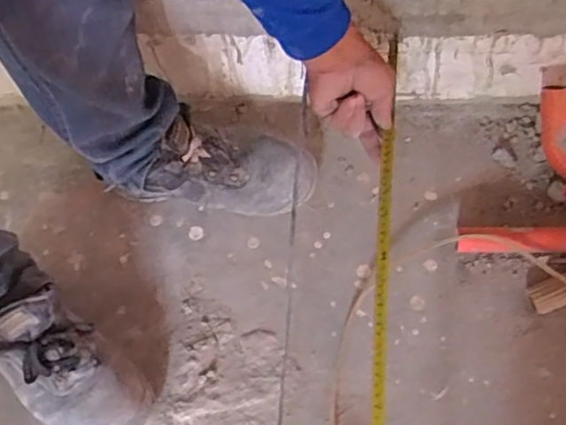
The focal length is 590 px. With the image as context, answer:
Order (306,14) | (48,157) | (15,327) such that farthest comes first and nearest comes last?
(48,157), (15,327), (306,14)

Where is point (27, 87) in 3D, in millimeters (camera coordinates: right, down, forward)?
(-263, -129, 630)

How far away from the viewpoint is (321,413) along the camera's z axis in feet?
2.276

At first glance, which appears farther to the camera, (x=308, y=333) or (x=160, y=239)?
(x=160, y=239)

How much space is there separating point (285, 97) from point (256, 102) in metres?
0.050

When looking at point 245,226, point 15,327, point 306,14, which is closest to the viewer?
point 306,14

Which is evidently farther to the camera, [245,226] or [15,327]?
[245,226]

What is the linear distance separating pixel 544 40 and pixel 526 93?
0.111 m

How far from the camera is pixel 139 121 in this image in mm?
681

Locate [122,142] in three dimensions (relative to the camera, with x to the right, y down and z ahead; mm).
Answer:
(-189, -82, 714)

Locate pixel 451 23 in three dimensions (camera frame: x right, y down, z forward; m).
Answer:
(0.201, -0.225, 0.707)

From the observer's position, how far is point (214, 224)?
821 millimetres

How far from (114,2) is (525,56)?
0.505 m

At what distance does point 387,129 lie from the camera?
0.671 m

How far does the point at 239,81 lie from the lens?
844mm

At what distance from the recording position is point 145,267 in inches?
31.84

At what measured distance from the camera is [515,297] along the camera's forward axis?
74.0cm

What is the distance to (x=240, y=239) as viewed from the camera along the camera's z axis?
0.810 meters

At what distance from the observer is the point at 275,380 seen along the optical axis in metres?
0.717

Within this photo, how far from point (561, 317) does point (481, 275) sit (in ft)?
0.361

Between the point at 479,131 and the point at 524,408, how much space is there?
0.384m

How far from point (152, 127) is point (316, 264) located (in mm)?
270
